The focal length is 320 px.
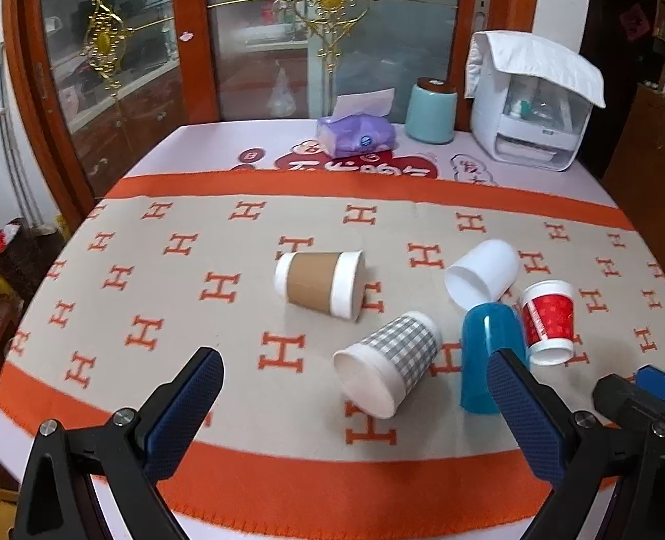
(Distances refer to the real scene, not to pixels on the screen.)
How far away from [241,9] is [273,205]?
1.782 ft

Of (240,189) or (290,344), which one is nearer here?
(290,344)

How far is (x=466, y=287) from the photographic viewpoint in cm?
34.4

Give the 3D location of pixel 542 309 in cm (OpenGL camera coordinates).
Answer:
(22.4, -4.4, -28.1)

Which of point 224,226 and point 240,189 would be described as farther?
point 240,189

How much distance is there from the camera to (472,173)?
562mm

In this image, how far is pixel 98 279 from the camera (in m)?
0.377

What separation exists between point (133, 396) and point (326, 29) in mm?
791

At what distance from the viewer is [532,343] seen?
280mm

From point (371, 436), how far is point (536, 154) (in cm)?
67.5

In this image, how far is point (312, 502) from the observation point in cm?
21.5

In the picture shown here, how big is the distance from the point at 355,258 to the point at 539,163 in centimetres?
58.9

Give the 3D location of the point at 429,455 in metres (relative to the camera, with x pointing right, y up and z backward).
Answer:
(0.085, -0.170, -0.240)

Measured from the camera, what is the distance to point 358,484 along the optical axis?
0.743 ft

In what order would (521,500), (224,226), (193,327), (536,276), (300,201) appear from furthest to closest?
(300,201) → (224,226) → (536,276) → (193,327) → (521,500)

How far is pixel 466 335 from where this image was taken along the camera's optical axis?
0.945ft

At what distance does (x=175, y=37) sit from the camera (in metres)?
0.559

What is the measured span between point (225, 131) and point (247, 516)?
2.500 ft

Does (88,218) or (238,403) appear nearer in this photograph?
(238,403)

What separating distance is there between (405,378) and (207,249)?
315 millimetres

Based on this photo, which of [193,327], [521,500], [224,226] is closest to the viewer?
[521,500]

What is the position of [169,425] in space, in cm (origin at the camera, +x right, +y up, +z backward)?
(-4.6, -4.4, -7.2)

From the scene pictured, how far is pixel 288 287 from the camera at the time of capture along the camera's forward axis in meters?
0.323
